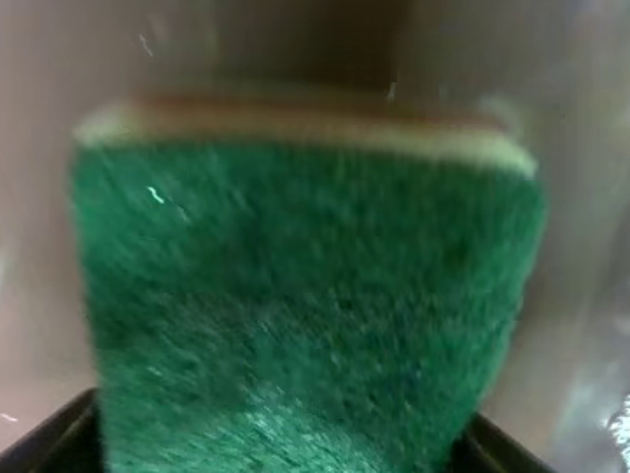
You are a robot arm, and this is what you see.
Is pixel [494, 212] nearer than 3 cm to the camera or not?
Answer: No.
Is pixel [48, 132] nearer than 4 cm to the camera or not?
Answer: No.
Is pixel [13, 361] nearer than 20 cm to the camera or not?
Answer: Yes.
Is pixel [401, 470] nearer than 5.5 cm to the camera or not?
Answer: No.
